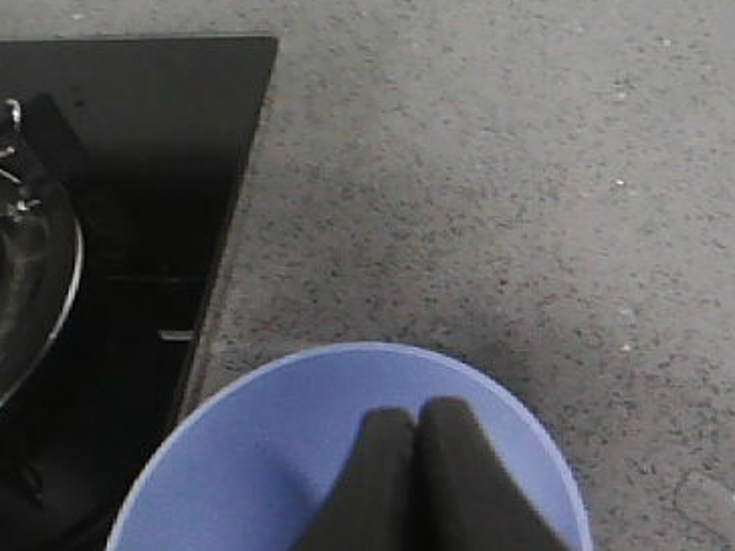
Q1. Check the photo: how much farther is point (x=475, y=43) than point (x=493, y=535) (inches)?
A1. 16 in

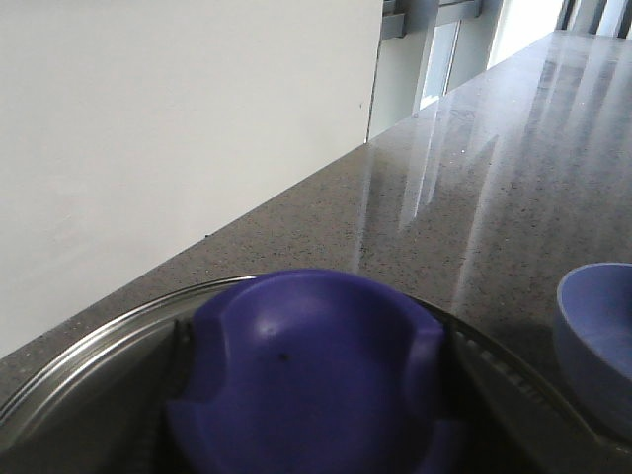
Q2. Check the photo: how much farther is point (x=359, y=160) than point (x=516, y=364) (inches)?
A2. 20 in

